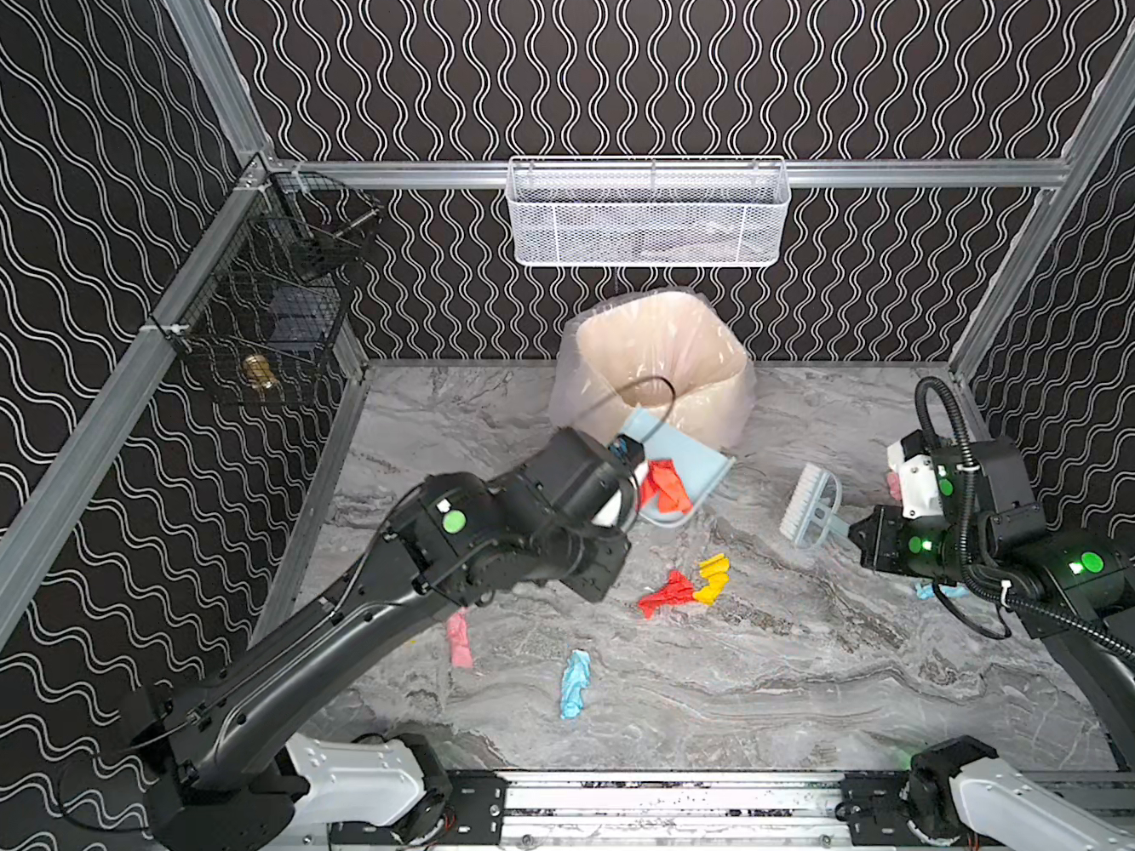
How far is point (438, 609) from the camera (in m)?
0.424
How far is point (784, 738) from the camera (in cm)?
81.6
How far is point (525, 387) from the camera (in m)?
1.195
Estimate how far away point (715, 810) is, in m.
0.773
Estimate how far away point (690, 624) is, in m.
0.909
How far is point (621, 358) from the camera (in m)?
0.993
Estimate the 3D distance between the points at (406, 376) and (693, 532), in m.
0.627
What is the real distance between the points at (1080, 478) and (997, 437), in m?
0.246
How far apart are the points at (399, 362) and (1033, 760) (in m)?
1.203
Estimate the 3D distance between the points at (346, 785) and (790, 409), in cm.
88.4
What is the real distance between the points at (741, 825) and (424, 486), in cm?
58.9
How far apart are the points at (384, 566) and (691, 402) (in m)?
0.490
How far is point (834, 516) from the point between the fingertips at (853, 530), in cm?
4.0
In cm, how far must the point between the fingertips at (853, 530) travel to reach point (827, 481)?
8.7
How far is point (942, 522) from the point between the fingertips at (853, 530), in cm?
14.2
